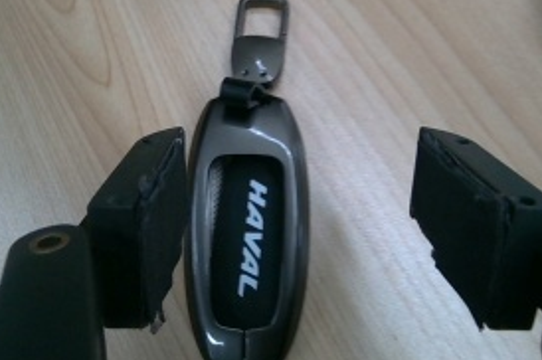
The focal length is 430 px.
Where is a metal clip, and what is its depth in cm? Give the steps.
Location: (258, 54)
Edges: (233, 36), (286, 42)
Size in pixels = sqrt((286 - 233)^2 + (42 - 36)^2) = 53 px
True size ≈ 2.1 cm
Distance from the camera = focal length * true size / size in pixels = 430 * 2.1 / 53 = 17.0 cm
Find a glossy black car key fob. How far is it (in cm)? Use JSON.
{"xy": [248, 222], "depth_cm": 14.3}
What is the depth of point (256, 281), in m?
0.136
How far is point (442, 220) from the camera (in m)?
0.077
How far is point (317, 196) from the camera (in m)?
0.157
